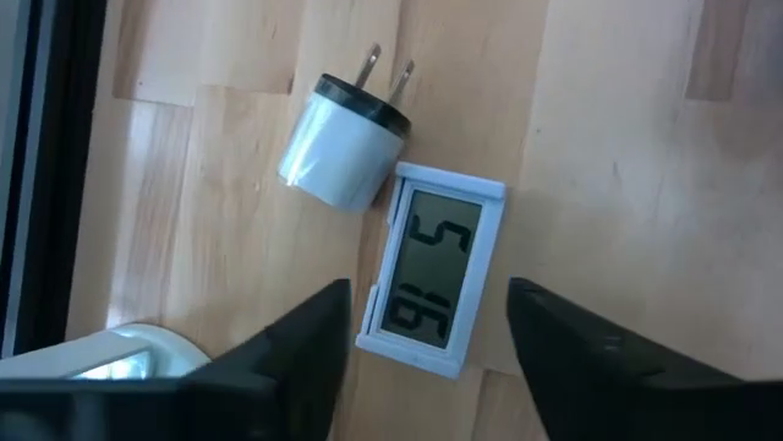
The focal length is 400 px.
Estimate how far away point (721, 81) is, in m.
0.12
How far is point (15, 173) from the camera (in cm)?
16.2
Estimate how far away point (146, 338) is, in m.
0.16
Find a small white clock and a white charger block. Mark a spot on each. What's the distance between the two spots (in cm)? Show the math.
Small white clock: pixel (447, 202), depth: about 13.0 cm
White charger block: pixel (351, 129), depth: about 11.3 cm
Difference in the image plane: about 3.6 cm
Depth difference = 13.0 - 11.3 = 1.7 cm
Total distance = sqrt(difference in the image plane^2 + depth difference^2) = sqrt(3.6^2 + 1.7^2) = 4.0 cm
